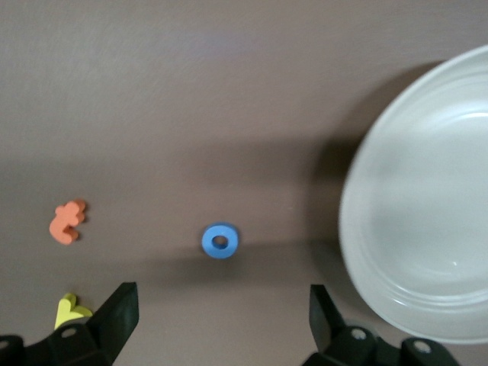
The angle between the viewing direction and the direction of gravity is 14°.
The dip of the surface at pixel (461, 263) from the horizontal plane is 0°.
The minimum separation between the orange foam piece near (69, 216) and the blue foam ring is 8.0cm.
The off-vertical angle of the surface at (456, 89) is 68°.
